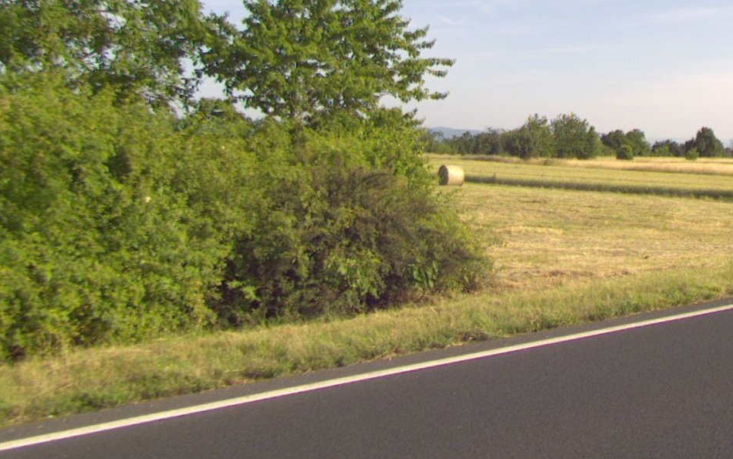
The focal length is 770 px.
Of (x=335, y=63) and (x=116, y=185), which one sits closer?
(x=116, y=185)

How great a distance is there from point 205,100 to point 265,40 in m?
1.82

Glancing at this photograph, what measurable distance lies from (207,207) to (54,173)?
5.16 feet

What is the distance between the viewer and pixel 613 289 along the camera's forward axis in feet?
30.0

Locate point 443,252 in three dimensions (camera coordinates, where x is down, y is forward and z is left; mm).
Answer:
(275, 9628, -981)

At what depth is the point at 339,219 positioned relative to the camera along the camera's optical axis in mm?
9218

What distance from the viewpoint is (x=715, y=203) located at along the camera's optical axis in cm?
3411

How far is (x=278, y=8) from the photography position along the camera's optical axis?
17.0m

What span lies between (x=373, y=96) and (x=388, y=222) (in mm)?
9783

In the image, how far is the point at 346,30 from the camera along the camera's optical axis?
16.9m

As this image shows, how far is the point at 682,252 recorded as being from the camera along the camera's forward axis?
18.1 meters

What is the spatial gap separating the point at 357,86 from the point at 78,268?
31.6ft

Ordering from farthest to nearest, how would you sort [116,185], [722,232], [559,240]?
1. [722,232]
2. [559,240]
3. [116,185]

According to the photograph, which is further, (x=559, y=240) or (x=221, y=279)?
(x=559, y=240)

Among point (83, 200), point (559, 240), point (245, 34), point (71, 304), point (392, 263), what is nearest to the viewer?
point (71, 304)

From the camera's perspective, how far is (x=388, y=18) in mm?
16902

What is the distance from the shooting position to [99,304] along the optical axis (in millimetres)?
7541

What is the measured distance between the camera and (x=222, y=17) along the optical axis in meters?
16.9

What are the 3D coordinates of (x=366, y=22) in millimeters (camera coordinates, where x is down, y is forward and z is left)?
(-4316, 16577, -9)

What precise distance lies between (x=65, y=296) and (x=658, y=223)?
22109mm

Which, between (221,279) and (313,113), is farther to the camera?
(313,113)

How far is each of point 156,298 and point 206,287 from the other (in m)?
0.67

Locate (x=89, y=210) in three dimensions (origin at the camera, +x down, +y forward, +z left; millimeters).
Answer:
(-207, 8327, 2727)
